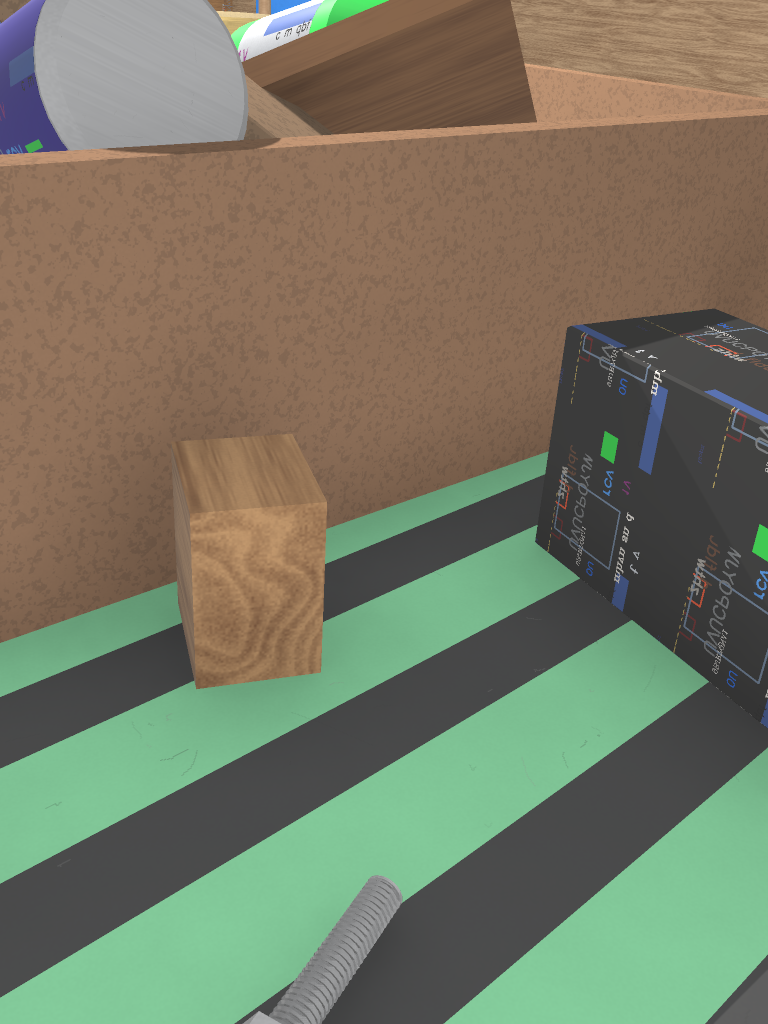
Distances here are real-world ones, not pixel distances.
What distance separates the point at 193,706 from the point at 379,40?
28.0 cm

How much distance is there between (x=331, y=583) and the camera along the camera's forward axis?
0.992ft

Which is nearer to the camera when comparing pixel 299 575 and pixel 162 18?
pixel 299 575

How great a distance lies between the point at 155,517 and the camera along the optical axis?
284 millimetres

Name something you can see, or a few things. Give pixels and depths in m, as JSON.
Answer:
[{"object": "block", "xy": [249, 558], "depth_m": 0.242}]

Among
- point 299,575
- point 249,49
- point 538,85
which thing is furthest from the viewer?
point 538,85

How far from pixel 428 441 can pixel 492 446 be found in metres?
0.035

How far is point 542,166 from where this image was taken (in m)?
0.330

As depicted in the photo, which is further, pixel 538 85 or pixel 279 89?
pixel 538 85

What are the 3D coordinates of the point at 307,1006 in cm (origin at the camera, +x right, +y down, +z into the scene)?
(-1.3, 8.3, 17.0)

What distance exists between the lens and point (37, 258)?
0.763 feet

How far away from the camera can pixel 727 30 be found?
264.4 cm

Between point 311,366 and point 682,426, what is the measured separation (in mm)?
108

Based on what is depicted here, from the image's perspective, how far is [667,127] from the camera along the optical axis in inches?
14.32

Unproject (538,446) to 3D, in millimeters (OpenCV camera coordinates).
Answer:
(60, -25, 390)

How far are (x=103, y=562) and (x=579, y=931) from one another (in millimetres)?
157

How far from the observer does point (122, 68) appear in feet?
0.908

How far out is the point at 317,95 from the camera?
16.56 inches
